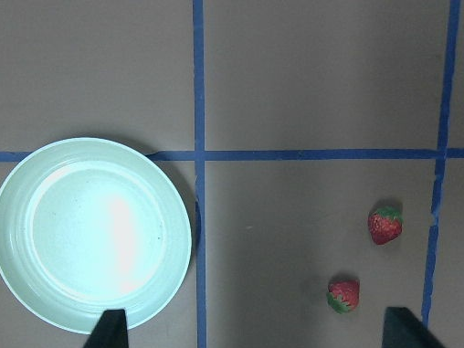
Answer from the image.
the strawberry near (385, 221) width (real) (centimetres): 3
